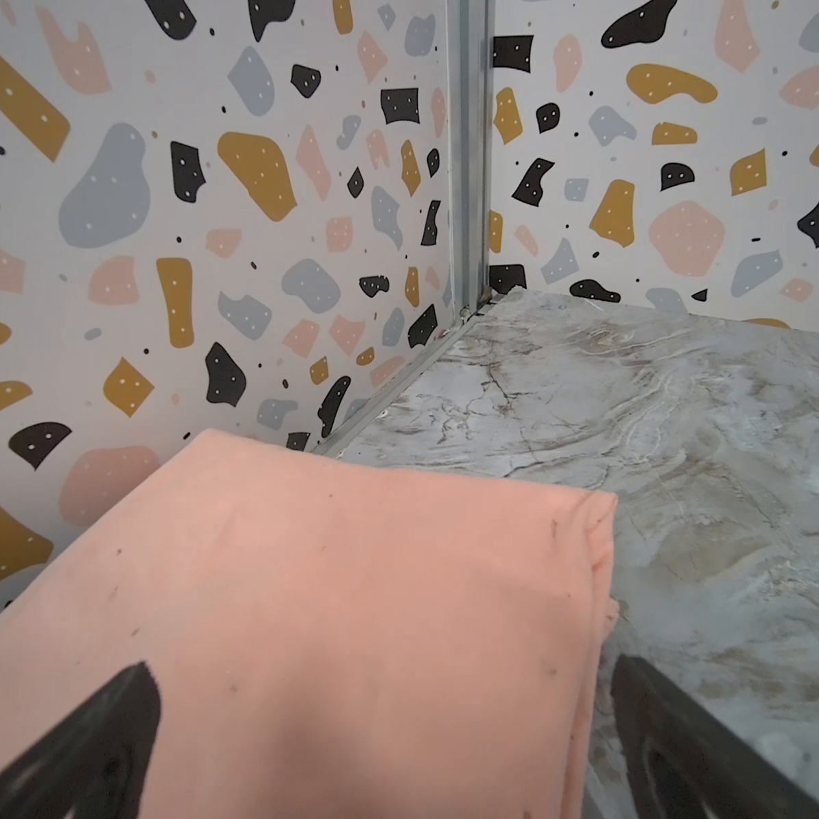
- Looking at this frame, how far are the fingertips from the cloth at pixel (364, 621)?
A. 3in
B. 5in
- A.
